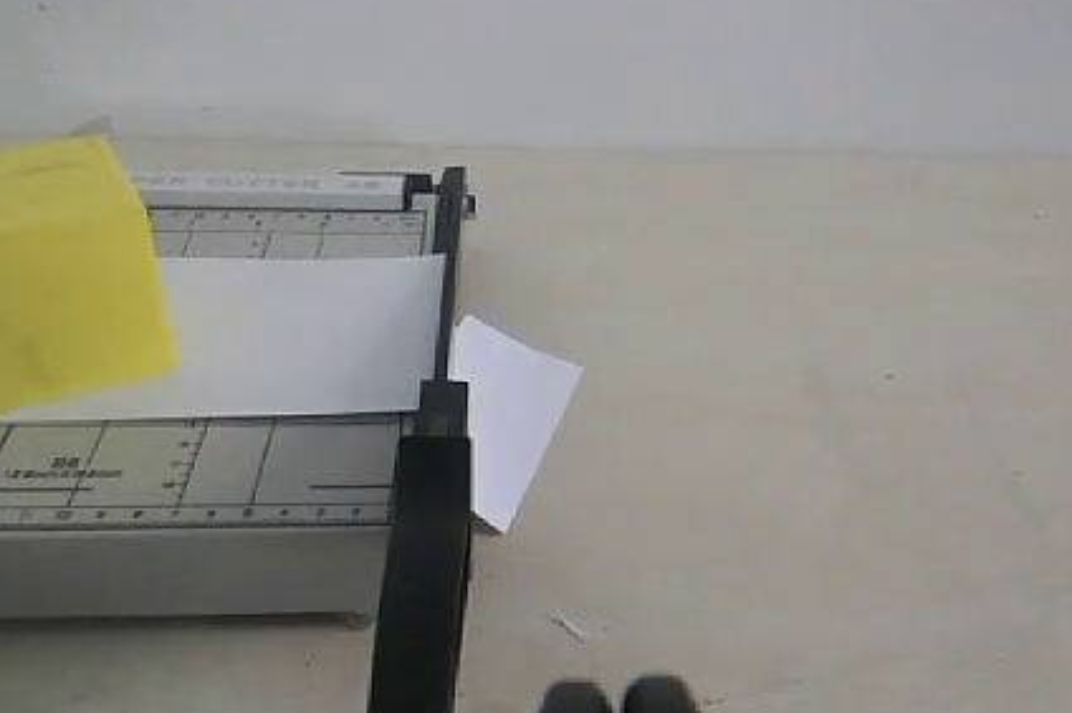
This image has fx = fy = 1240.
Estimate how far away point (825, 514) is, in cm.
42.4
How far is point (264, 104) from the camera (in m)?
0.651
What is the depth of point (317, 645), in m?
0.366
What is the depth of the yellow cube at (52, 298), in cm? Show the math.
True span ≈ 8.1 cm
Opposite edges: (18, 146), (74, 395)
Span in the image = sqrt((74 - 18)^2 + (395 - 146)^2) = 255 px
Depth = focal length * true span / span in the image = 1240 * 8.1 / 255 = 39.4 cm
